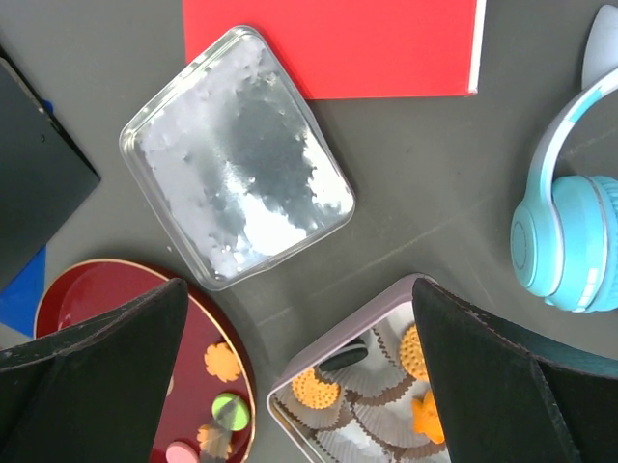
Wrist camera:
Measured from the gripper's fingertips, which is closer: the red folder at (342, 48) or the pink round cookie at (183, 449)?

red folder

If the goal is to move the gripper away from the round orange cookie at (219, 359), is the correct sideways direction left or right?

right

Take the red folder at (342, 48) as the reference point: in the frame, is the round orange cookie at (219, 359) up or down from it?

down

